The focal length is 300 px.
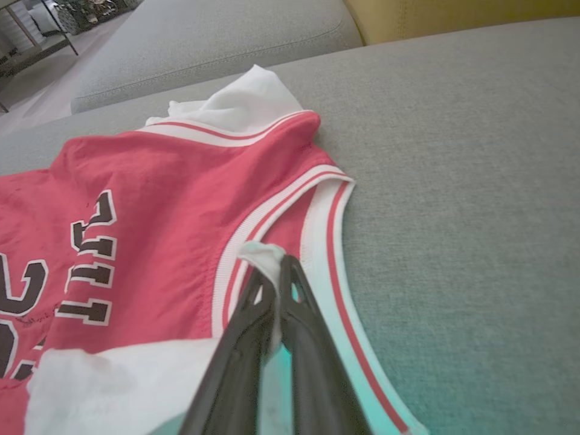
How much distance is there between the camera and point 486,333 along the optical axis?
0.12m

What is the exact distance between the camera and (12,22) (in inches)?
92.46

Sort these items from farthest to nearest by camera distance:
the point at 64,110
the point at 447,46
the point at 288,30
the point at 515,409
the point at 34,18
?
the point at 34,18, the point at 64,110, the point at 288,30, the point at 447,46, the point at 515,409

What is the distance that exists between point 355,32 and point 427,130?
416 millimetres

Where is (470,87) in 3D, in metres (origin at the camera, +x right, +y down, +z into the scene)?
(0.134, -0.096, 0.232)

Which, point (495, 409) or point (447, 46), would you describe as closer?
point (495, 409)

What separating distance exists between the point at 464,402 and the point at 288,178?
0.454 ft

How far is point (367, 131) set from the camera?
213mm

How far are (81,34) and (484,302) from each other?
3.41m

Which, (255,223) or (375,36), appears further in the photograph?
(375,36)

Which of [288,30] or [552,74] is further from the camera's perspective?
[288,30]

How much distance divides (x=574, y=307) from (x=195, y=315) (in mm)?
165

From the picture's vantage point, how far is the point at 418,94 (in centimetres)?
23.5

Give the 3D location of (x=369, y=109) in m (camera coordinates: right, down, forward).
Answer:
(0.059, -0.080, 0.231)

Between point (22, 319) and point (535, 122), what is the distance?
336mm

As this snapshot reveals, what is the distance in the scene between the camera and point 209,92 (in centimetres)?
31.4

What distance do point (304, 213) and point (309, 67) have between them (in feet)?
0.67

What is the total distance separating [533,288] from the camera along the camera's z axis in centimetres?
13.0

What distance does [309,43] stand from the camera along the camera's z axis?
496mm

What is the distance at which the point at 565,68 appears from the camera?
0.23 m

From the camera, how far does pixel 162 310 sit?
141 mm

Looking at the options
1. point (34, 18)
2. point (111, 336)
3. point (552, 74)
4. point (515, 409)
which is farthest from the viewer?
point (34, 18)

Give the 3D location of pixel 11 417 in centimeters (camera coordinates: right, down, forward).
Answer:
(-12.5, 8.9, 11.5)
